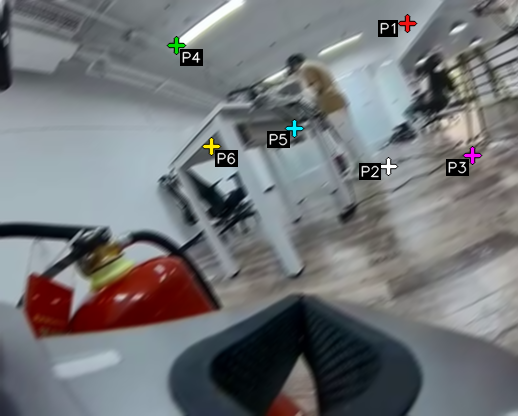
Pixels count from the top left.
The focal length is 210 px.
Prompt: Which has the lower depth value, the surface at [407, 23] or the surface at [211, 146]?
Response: The surface at [211, 146] is nearer.

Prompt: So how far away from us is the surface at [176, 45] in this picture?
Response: Depth: 2.53 m.

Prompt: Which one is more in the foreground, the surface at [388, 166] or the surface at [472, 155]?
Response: The surface at [472, 155] is nearer.

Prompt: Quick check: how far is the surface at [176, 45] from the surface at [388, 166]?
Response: That's roughly 3.31 m.

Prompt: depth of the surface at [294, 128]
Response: Maybe 1.19 m.

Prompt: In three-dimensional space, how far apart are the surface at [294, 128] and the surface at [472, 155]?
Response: My estimate is 1.23 m.

